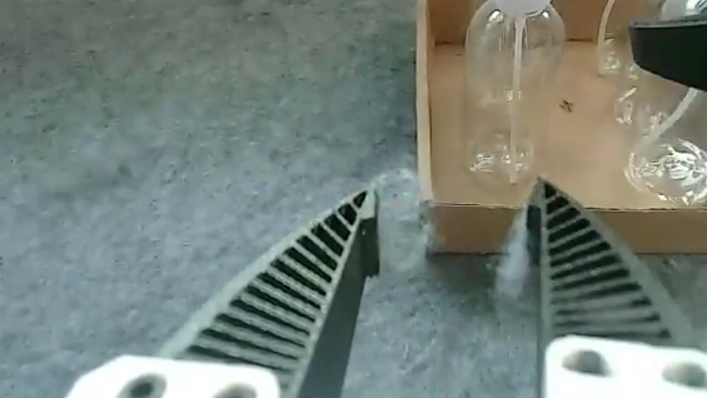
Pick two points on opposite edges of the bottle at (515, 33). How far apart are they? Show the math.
True size ≈ 3.9 cm
Opposite edges: (470, 24), (563, 44)
Size in pixels = √((563 - 470)² + (44 - 24)²) = 95 px
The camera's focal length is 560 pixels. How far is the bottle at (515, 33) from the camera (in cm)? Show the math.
Depth = focal length × true size / size in pixels = 560 × 3.9 / 95 = 23.0 cm
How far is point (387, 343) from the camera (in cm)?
23.6
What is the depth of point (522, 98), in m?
0.245
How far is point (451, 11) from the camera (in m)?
0.338
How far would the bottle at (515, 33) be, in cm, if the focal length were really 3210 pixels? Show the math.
Depth = focal length × true size / size in pixels = 3210 × 3.9 / 95 = 131.8 cm
